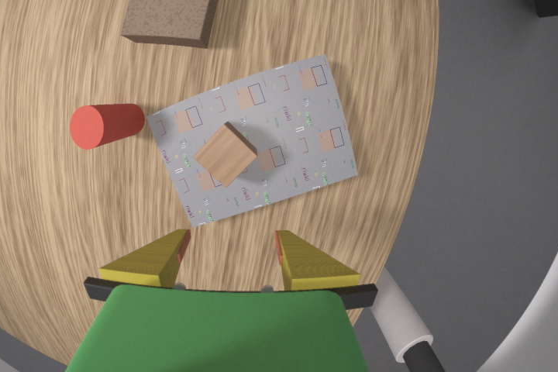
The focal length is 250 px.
Query: How much up or down, in tool terms, separates the jaws' aim from the book @ (271, 122)?
Result: Up by 0.059 m.
Query: How far are the tips of the gripper jaws from the cylinder @ (105, 124)?
Result: 0.128 m.
Query: If I wanted my jaws lined up with the book @ (271, 122), how far would I slide sideways?
Result: Right by 0.030 m.
Query: I need to point straight at the cube @ (226, 154). How much left/right, how much up/down?
Result: Left by 0.007 m, then up by 0.037 m.
